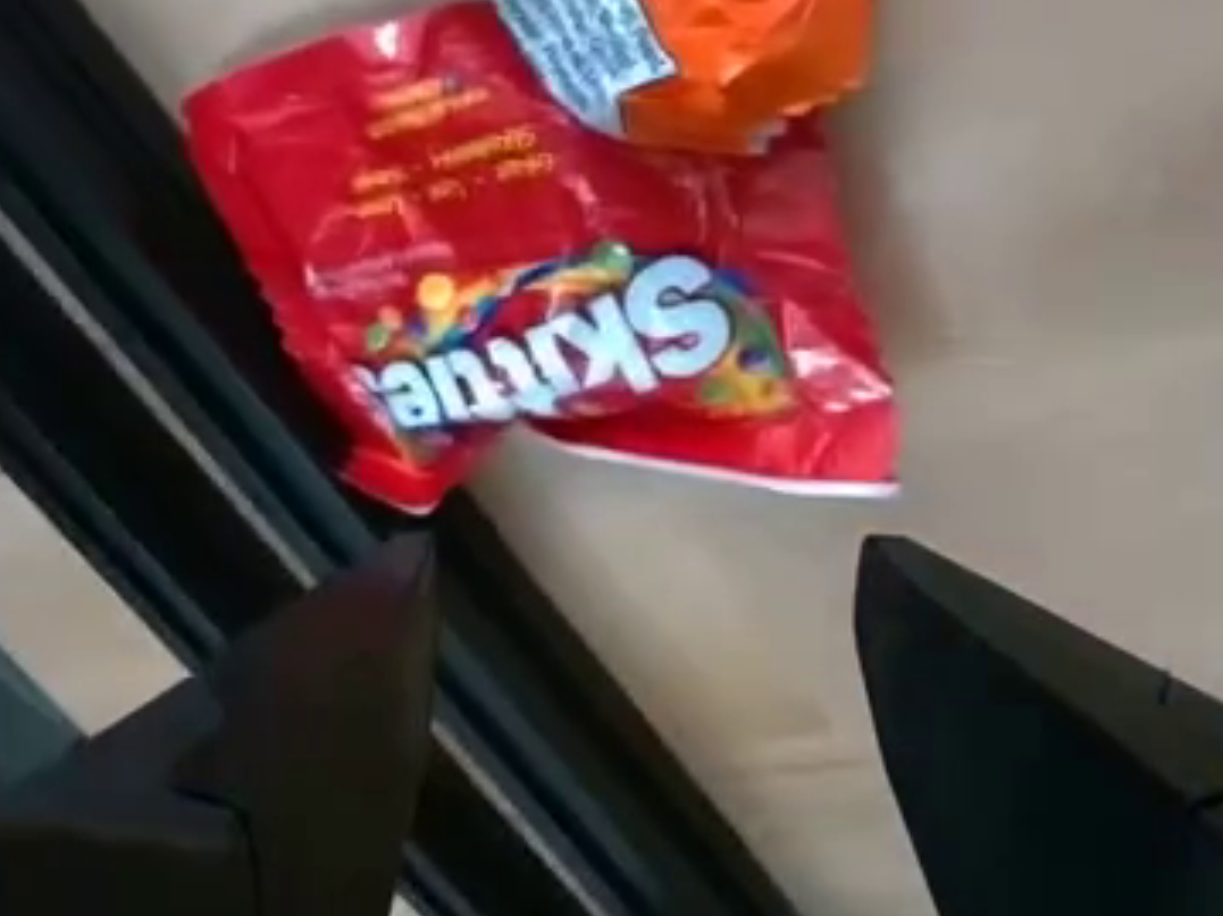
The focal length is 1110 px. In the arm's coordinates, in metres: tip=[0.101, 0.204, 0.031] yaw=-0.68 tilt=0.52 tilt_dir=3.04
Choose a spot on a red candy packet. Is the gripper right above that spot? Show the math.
Red candy packet: pixel (570, 321)
Where the gripper would land: (749, 435)
Offset right in the picture ≈ -0.022 m
Offset up in the picture ≈ 0.012 m
Picture right, in the arm's axes = (cos(yaw), sin(yaw)) = (cos(-0.68), sin(-0.68)) = (0.778, -0.629)
Picture up, in the arm's axes = (-sin(yaw), cos(yaw)) = (0.629, 0.778)
Move = offset right × picture right + offset up × picture up = -0.022 × (0.778, -0.629) + 0.012 × (0.629, 0.778) = (-0.010, 0.023) m
Target = tip + move = (0.101, 0.204) + (-0.010, 0.023) = (0.091, 0.227) m
Length of the move = √((-0.010)² + 0.023²) = 0.025 m
Lined up (within 0.02 m)? 0.025 ≥ 0.02, so no
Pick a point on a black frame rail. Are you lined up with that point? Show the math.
Black frame rail: pixel (45, 291)
Where the gripper would land: (749, 435)
Offset right in the picture ≈ -0.115 m
Offset up in the picture ≈ -0.008 m, ignoring height (the point only appears above the landing spot because of the viewpoint)
Picture right, in the arm's axes = (cos(yaw), sin(yaw)) = (cos(-0.68), sin(-0.68)) = (0.778, -0.629)
Picture up, in the arm's axes = (-sin(yaw), cos(yaw)) = (0.629, 0.778)
Move = offset right × picture right + offset up × picture up = -0.115 × (0.778, -0.629) + (-0.008) × (0.629, 0.778) = (-0.095, 0.066) m
Target = tip + move = (0.101, 0.204) + (-0.095, 0.066) = (0.006, 0.270) m
Length of the move = √((-0.095)² + 0.066²) = 0.116 m
Lined up (within 0.02 m)? 0.116 ≥ 0.02, so no
